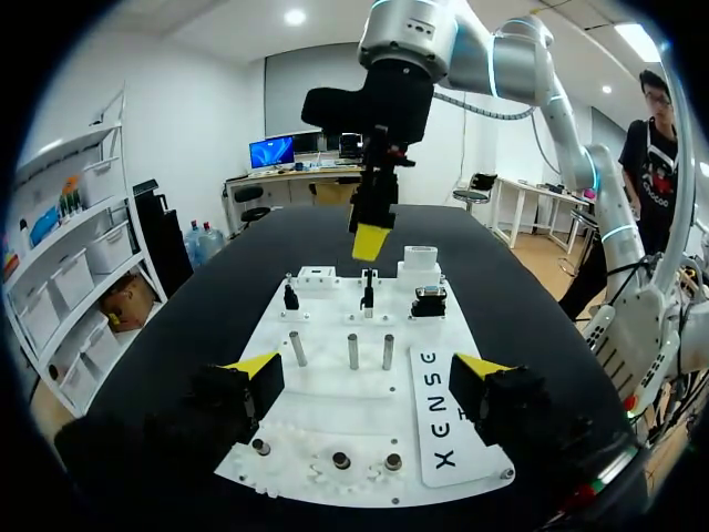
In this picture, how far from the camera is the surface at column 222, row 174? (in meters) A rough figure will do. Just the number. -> 2.2
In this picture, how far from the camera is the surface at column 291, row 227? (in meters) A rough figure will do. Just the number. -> 0.6
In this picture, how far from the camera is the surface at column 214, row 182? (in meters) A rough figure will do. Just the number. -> 2.1
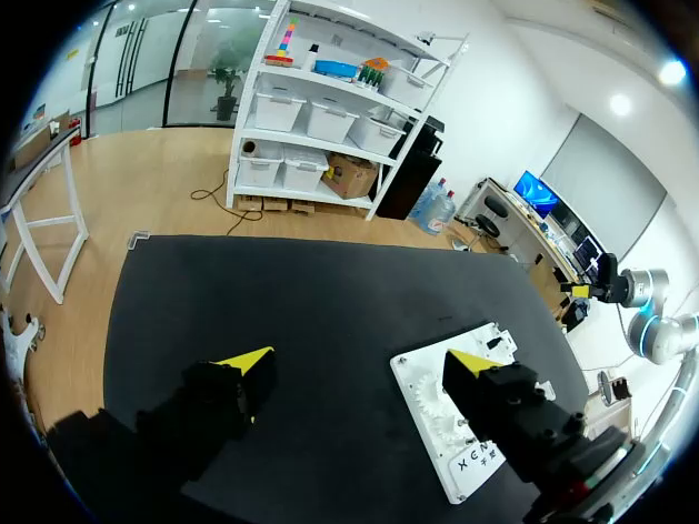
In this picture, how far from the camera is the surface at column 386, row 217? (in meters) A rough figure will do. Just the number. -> 2.0
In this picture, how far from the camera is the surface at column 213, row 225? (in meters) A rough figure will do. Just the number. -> 1.2
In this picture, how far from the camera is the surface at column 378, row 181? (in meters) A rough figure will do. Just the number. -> 1.7
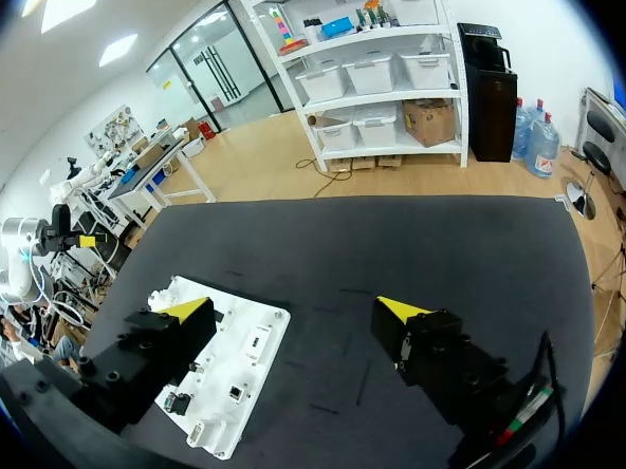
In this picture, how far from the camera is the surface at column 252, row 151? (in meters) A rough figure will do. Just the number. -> 2.4
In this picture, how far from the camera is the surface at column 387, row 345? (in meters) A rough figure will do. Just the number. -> 0.1
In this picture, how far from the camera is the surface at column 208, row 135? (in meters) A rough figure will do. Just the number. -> 3.5
